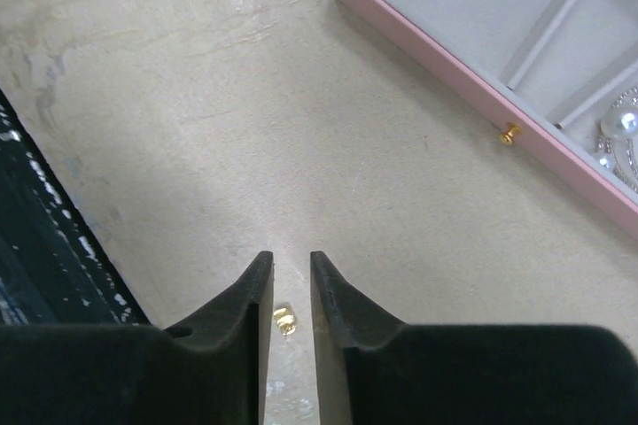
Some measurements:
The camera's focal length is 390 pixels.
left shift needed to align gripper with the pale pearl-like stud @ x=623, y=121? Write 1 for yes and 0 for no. 0
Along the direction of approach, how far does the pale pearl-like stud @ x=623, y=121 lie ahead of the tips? ~5.9 cm
